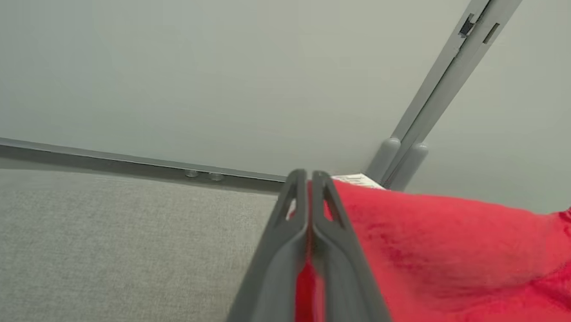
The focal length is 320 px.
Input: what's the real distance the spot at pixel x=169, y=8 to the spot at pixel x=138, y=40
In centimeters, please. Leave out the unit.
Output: 7.6
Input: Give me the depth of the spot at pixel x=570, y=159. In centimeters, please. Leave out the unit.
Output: 67.2
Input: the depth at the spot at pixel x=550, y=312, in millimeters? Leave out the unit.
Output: 257
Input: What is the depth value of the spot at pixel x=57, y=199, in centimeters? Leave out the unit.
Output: 24.5
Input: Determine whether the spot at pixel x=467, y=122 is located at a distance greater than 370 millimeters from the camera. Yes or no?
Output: Yes.
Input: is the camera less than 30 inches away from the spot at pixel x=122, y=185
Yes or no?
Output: Yes.
